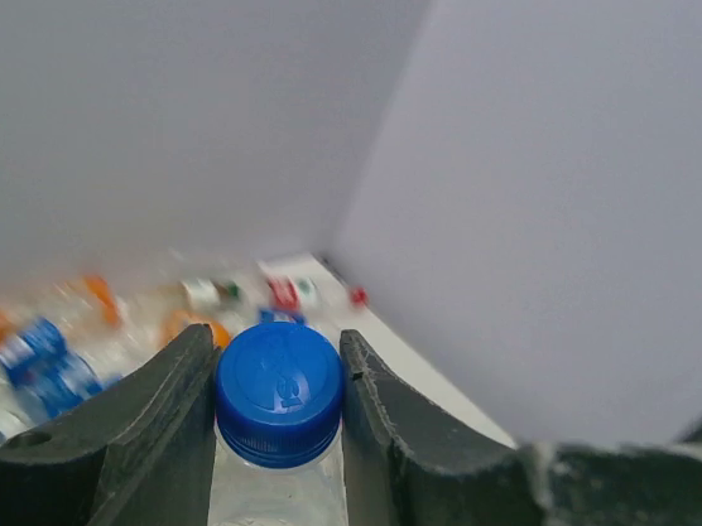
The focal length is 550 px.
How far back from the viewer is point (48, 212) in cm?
63.0

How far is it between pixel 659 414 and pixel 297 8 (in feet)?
2.377

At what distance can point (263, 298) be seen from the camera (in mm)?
859

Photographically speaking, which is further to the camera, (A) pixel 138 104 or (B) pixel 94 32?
(A) pixel 138 104

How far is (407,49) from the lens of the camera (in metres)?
0.911

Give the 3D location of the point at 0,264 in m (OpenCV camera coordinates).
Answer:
(-0.428, 0.001, 0.624)

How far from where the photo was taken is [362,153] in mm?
1001

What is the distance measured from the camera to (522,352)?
891 mm

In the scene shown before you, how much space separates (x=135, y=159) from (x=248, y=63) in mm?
192

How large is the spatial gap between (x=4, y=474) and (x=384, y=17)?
879 millimetres

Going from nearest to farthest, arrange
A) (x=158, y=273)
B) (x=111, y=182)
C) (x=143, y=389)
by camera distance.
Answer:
1. (x=143, y=389)
2. (x=111, y=182)
3. (x=158, y=273)

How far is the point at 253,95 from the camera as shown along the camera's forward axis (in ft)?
2.438

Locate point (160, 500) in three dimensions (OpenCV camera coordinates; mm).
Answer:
(-30, 37, 81)

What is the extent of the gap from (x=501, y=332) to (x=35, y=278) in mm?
699

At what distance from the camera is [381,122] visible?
3.232 feet

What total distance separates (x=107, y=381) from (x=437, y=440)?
657 millimetres

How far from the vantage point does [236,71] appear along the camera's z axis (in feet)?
2.298

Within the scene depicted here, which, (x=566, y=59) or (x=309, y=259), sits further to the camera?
(x=309, y=259)

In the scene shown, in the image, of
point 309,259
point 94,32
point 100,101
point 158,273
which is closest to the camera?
point 94,32

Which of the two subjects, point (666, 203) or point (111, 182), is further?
point (666, 203)

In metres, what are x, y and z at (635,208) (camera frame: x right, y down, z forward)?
(0.368, -0.070, 0.749)

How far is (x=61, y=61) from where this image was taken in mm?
540

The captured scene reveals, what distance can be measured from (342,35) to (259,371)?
0.762 m
